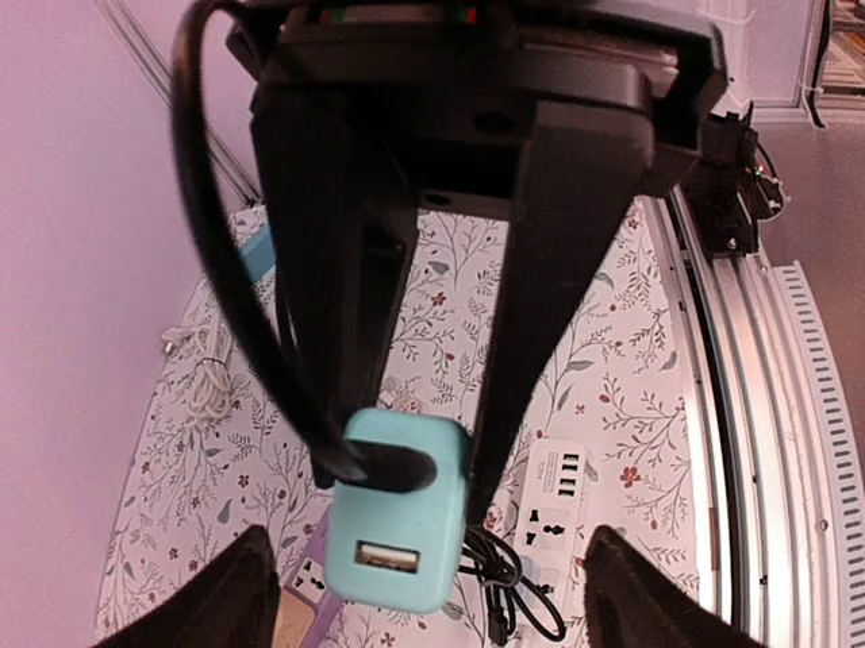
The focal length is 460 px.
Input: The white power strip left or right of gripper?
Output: right
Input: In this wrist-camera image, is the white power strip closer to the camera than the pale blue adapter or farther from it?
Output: farther
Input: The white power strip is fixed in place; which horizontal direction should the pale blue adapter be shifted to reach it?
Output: right
